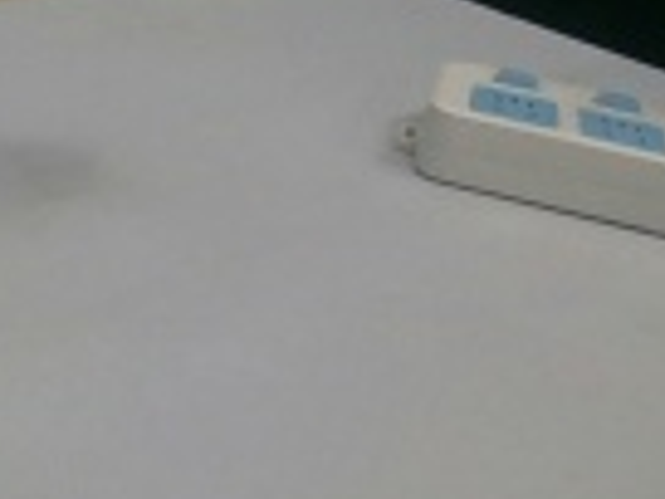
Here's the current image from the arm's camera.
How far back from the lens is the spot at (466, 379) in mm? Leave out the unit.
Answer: 292
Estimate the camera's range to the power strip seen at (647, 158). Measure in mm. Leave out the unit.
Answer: 398
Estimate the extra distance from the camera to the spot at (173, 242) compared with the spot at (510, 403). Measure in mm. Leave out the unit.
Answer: 46
